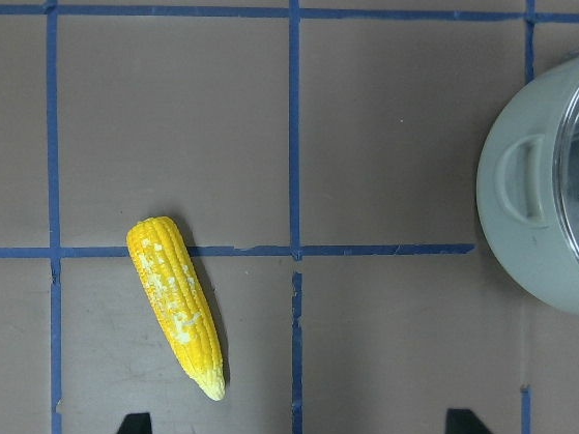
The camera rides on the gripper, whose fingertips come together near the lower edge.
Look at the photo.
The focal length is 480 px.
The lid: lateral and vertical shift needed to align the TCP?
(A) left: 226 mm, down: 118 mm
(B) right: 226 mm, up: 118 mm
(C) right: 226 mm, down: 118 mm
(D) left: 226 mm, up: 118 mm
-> (B) right: 226 mm, up: 118 mm
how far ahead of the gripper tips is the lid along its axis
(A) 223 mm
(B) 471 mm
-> (A) 223 mm
